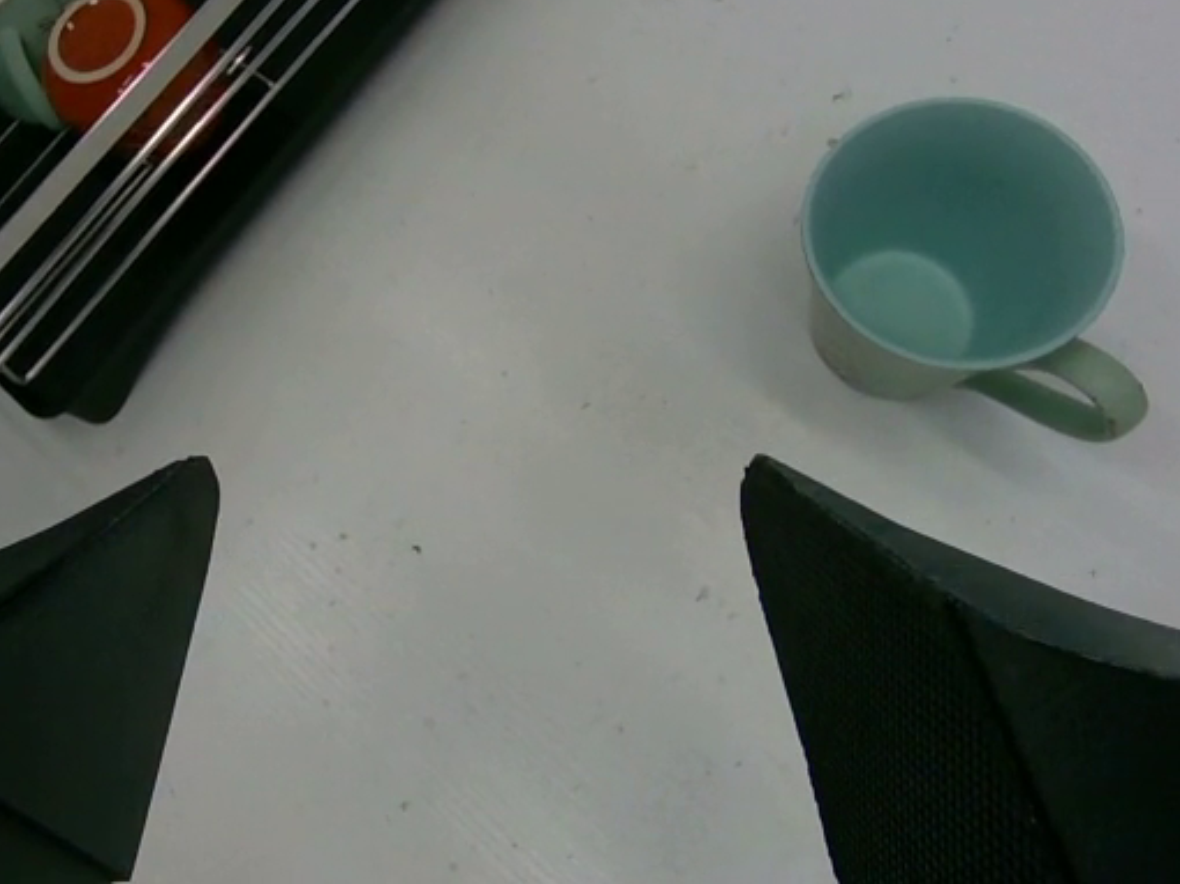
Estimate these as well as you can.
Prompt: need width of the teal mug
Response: about 10.4 cm

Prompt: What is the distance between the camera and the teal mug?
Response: about 39.3 cm

